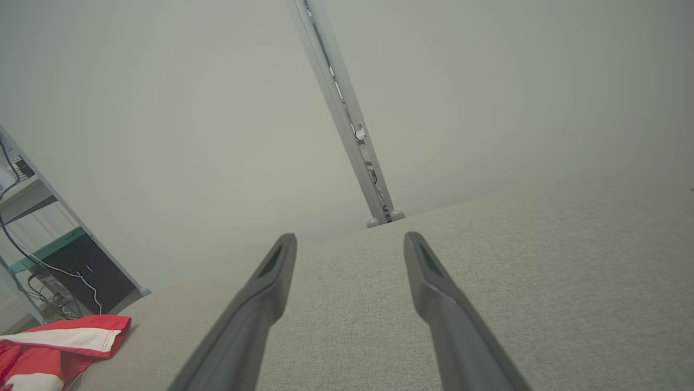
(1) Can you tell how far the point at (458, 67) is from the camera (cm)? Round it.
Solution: 59
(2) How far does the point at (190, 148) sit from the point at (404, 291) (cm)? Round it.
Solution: 73
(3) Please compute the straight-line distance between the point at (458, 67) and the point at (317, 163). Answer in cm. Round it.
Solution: 41
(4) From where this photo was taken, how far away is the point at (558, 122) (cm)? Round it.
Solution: 61
